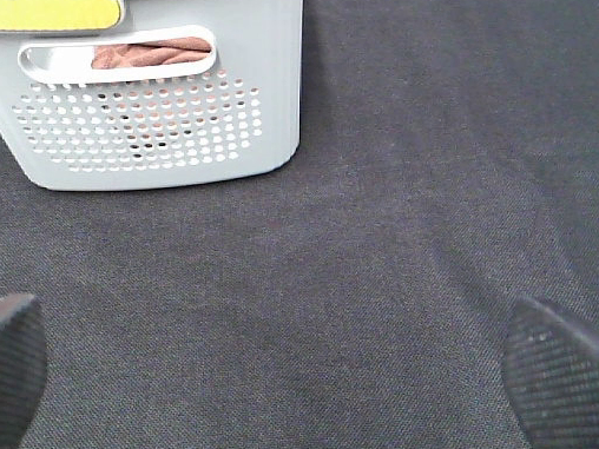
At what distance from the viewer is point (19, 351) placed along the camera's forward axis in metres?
0.11

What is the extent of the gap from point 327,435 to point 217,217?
0.553 feet

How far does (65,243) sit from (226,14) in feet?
0.68

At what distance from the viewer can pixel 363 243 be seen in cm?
40.5

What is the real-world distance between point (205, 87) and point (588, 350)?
0.29m

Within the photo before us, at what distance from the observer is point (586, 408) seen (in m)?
0.10

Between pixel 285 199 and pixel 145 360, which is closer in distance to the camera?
pixel 145 360

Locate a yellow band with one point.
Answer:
[10,10]

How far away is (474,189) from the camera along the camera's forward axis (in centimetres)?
43.0

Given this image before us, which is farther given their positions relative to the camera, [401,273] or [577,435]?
[401,273]

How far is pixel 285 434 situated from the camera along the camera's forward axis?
1.096ft

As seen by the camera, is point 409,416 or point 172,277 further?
point 172,277

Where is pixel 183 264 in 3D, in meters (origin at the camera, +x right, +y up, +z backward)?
(-0.080, -0.027, -0.400)

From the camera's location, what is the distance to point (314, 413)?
0.34 m

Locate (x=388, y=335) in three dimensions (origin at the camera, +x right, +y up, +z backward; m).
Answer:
(0.054, -0.067, -0.365)

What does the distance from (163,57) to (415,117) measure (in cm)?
21.4

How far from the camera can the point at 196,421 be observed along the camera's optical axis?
1.112ft

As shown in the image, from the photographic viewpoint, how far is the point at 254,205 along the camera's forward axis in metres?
0.43
